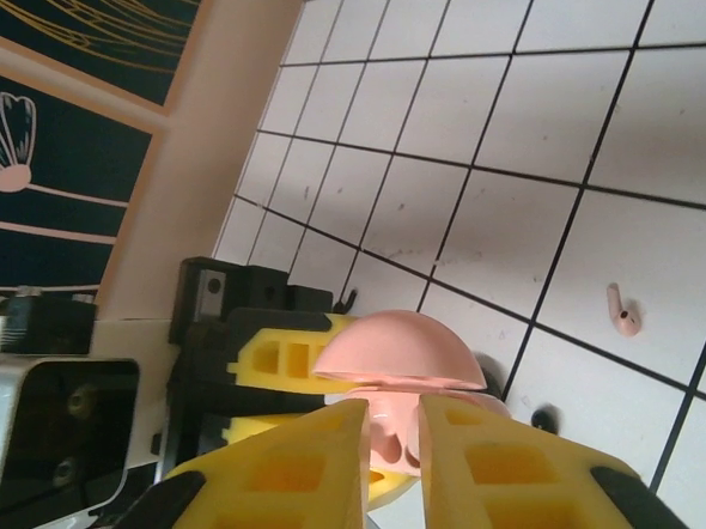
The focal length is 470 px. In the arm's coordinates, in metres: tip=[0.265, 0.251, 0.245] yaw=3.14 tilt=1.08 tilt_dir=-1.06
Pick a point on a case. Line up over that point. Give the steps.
Case: pixel (402, 356)
Spot straight below the gripper: (690, 436)
Gap right in the image ~ -0.006 m
Gap up in the image ~ 0.015 m
Image right, in the arm's axes = (cos(yaw), sin(yaw)) = (cos(3.14), sin(3.14)) = (-1.000, 0.002)
Image up, in the arm's axes = (-sin(yaw), cos(yaw)) = (-0.002, -1.000)
Move = gap right * image right + gap up * image up = -0.006 * (-1.000, 0.002) + 0.015 * (-0.002, -1.000) = (0.006, -0.015) m
New position = tip + move = (0.265, 0.251) + (0.006, -0.015) = (0.271, 0.236) m
Distance to move = sqrt(0.006**2 + (-0.015)**2) = 0.016 m
Lined up already (within 0.02 m)? 0.016 < 0.02, so yes
